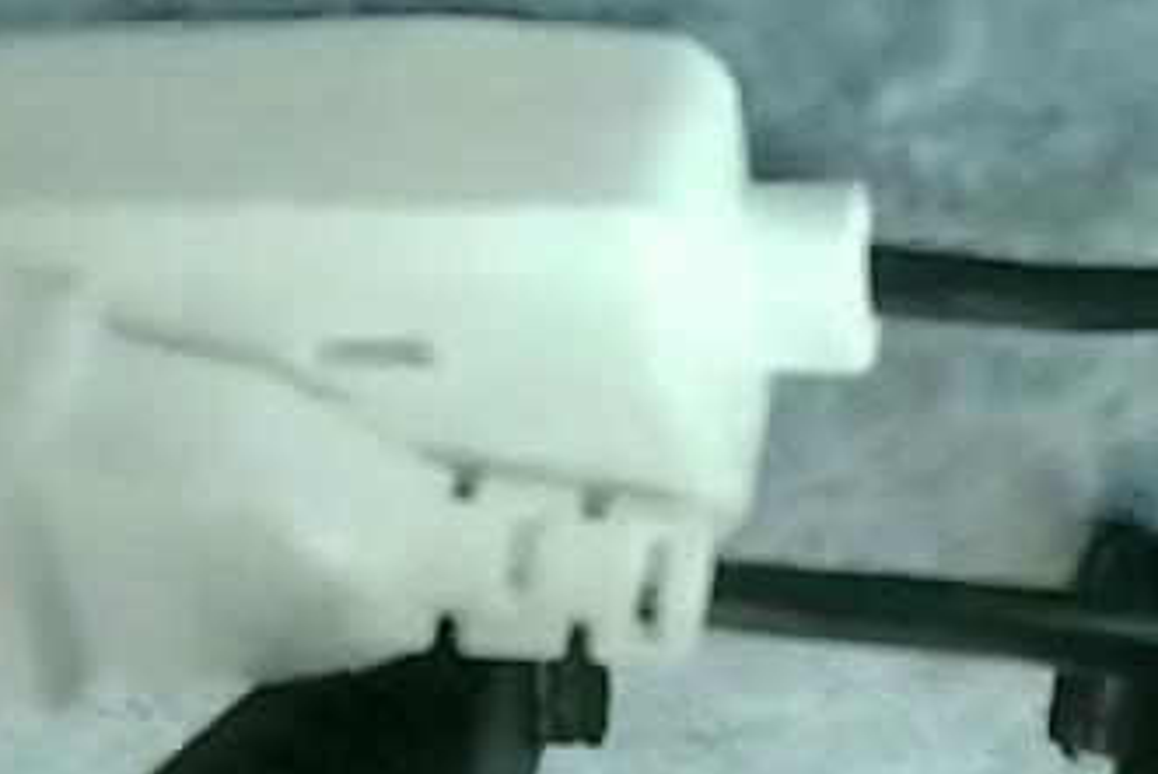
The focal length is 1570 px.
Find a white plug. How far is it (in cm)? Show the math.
Position in the image: (362, 334)
Edges: (335, 22), (382, 654)
Size in the image = sqrt((382 - 335)^2 + (654 - 22)^2) = 634 px
True size: about 4.3 cm
Depth = focal length * true size / size in the image = 1570 * 4.3 / 634 = 10.6 cm
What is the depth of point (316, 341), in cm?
10.0
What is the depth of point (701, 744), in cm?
14.9
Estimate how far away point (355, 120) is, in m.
0.095
